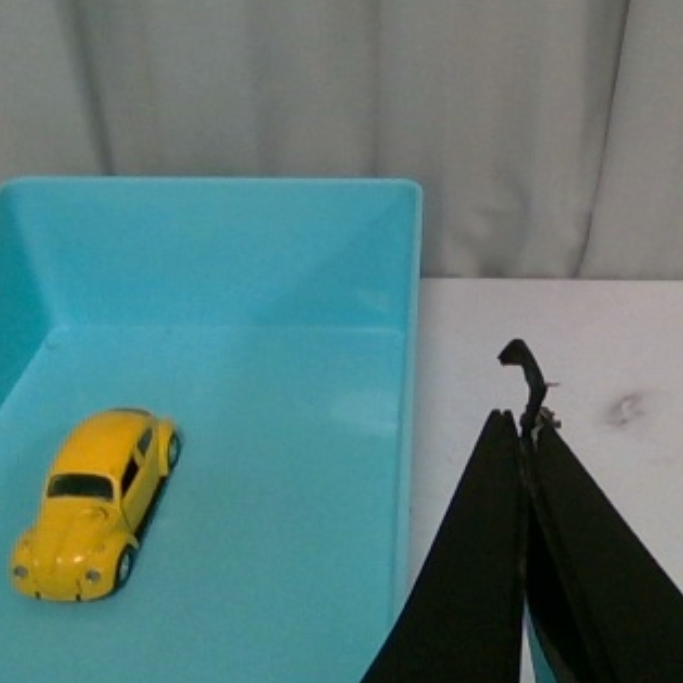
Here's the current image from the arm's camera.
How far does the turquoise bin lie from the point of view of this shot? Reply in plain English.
The distance between the camera and the turquoise bin comes out to 51.9 cm.
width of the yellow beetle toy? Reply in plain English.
From the image, the width of the yellow beetle toy is estimated at 4.6 cm.
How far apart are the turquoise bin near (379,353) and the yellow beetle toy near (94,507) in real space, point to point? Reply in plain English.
As the crow flies, the turquoise bin to the yellow beetle toy is 19.5 cm.
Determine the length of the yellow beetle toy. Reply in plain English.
The object referred to as the yellow beetle toy is roughly 8.8 cm long.
